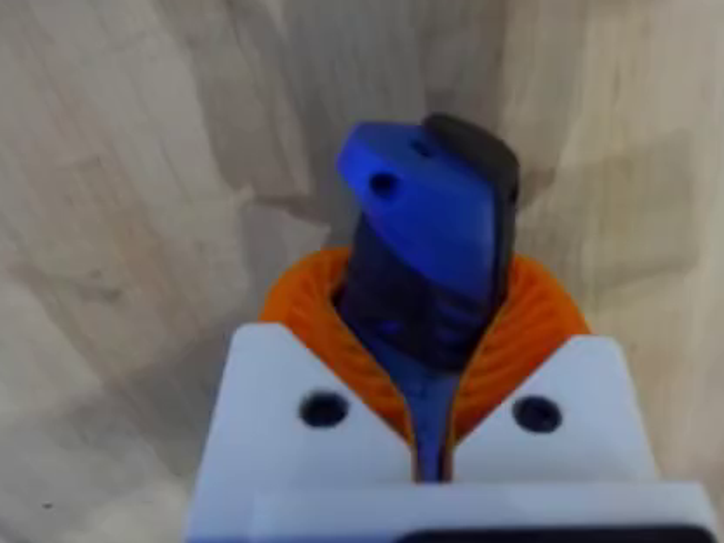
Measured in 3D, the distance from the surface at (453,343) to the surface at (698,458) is 9.3 inches.
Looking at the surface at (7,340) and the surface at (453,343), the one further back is the surface at (7,340).
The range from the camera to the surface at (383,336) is 6.7 inches.
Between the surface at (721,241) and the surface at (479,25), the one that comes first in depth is the surface at (479,25).
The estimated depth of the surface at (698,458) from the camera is 12.9 inches.
